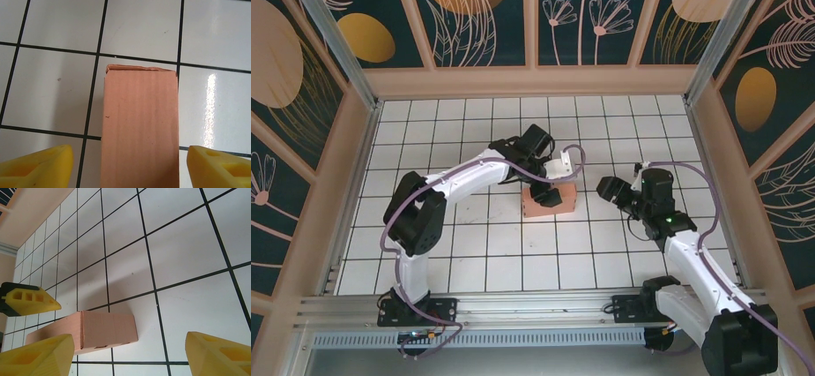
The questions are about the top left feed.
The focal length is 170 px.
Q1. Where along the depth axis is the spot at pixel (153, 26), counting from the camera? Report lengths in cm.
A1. Roughly 21.0 cm.

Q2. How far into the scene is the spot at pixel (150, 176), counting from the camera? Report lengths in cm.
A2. Roughly 8.2 cm.

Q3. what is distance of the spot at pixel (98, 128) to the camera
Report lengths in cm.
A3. Roughly 19.1 cm.

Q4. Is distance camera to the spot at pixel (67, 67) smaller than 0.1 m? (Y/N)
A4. N.

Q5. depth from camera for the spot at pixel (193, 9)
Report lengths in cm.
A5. Roughly 21.4 cm.

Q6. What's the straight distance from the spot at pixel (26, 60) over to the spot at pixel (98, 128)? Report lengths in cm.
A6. Roughly 12.2 cm.

